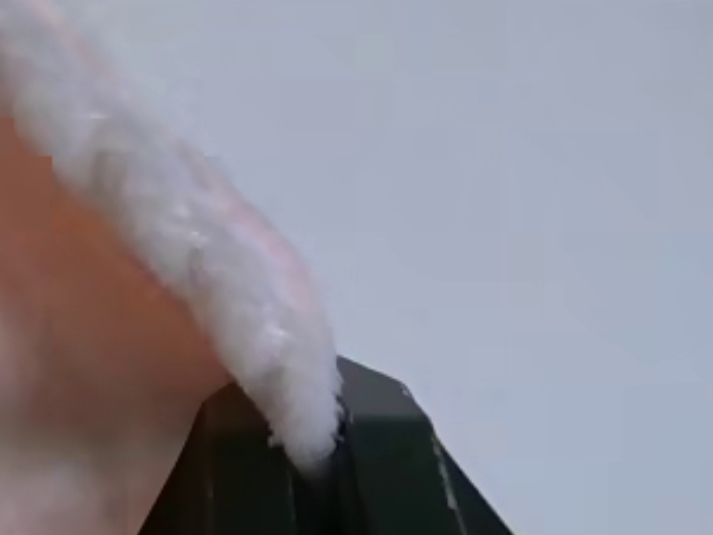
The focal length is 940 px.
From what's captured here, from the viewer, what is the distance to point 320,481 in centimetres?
7.2

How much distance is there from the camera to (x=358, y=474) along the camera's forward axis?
0.230ft

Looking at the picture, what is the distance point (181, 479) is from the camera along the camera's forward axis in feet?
0.225

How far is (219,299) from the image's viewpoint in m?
0.075

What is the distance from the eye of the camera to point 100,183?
73 mm

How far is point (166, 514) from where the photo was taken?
0.067 metres

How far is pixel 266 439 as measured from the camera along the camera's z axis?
71 millimetres
